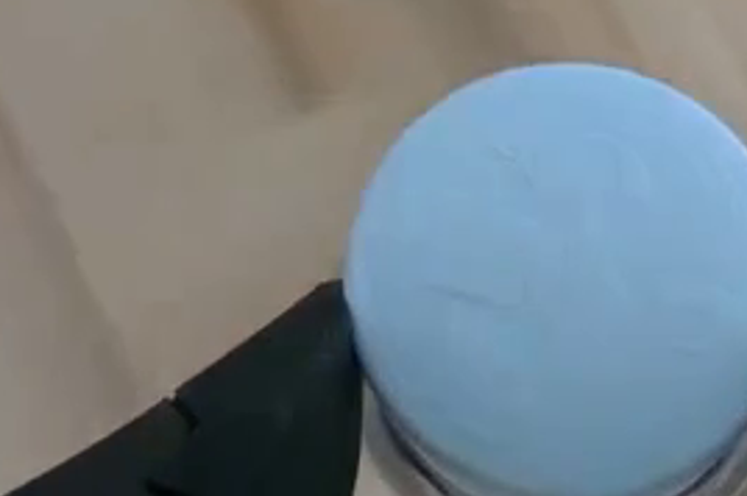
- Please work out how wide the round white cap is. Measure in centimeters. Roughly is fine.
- Around 5 cm across.
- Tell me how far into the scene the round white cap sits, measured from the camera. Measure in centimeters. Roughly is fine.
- 10 cm, roughly.
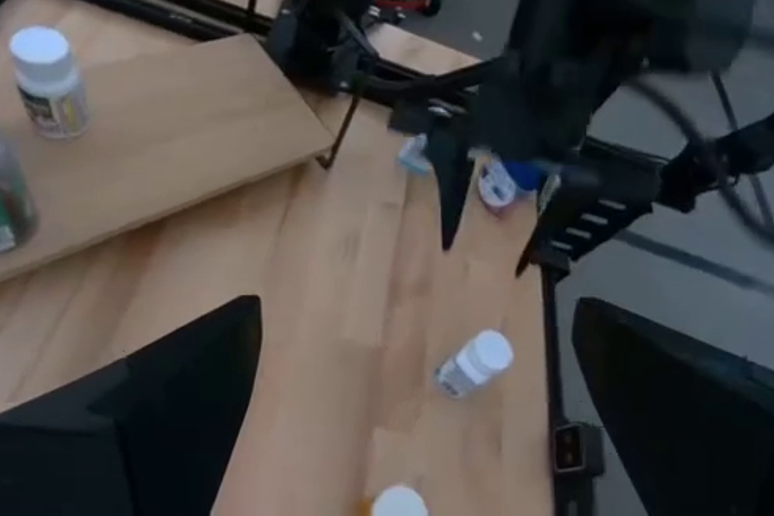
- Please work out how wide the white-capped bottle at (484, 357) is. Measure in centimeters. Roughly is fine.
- Around 4 cm across.
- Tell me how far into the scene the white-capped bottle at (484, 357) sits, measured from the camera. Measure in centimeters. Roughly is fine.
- 48 cm, roughly.
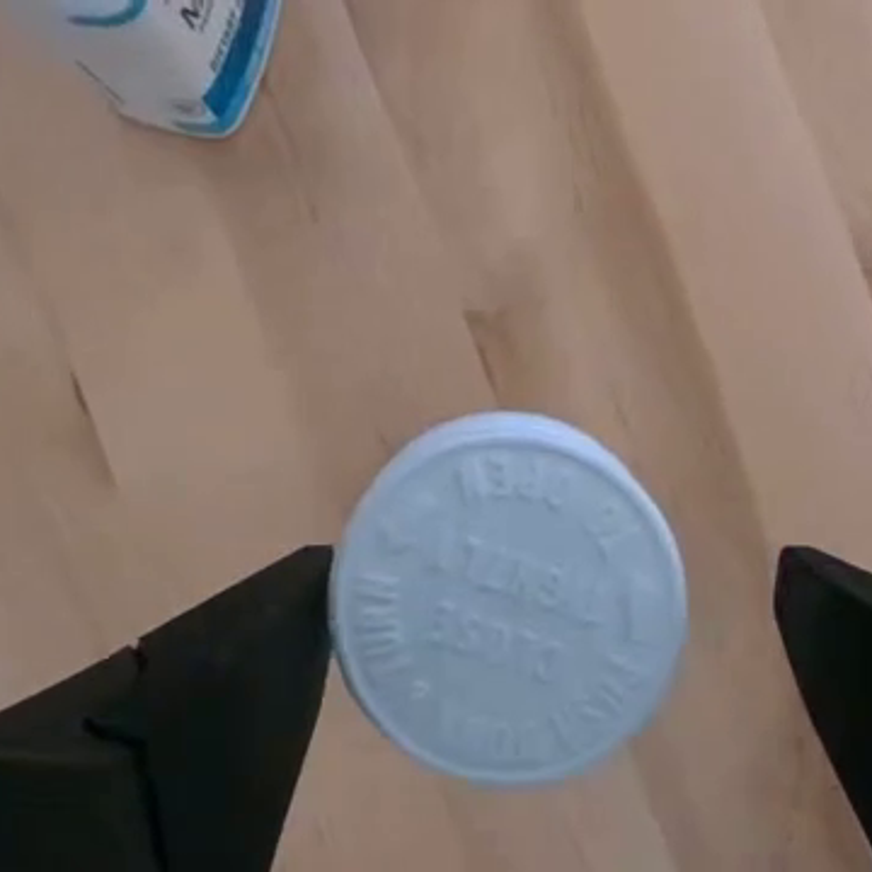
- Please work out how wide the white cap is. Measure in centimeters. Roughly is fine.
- Around 4 cm across.
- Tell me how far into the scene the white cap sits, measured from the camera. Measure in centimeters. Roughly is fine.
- 9 cm, roughly.
